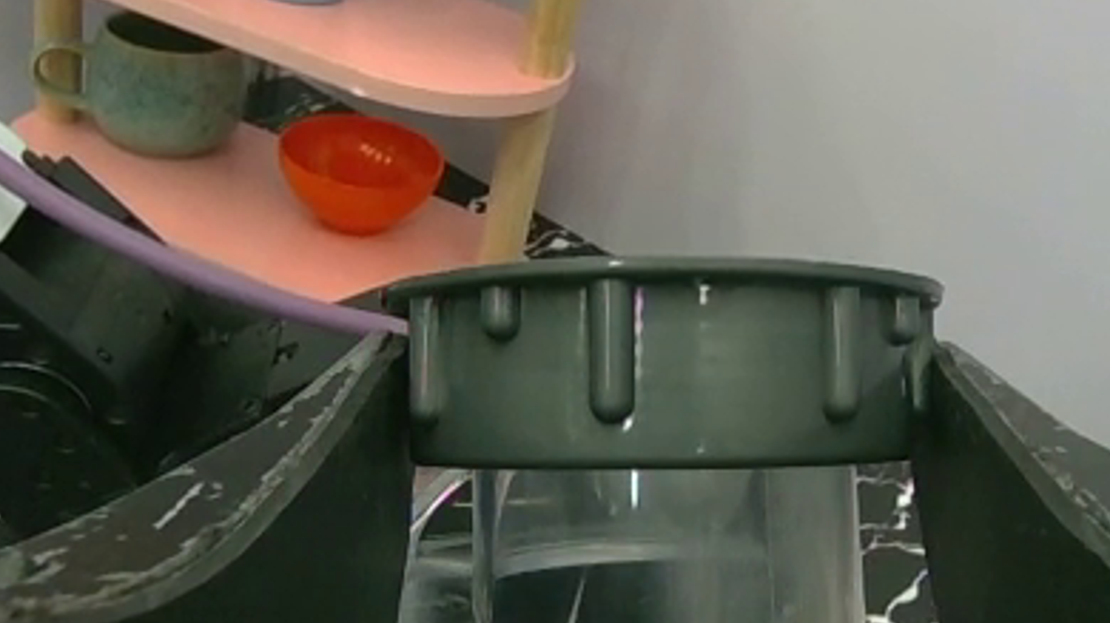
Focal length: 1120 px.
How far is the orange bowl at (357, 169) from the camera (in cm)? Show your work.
Real size ≈ 10.3 cm
Edge pixels: (286, 174), (439, 174)
Size in the image = 439 − 286 = 153 px
Depth = focal length × real size / size in the image = 1120 × 10.3 / 153 = 75.4 cm
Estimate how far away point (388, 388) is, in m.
0.13
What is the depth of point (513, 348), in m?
0.11
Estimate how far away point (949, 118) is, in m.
0.74
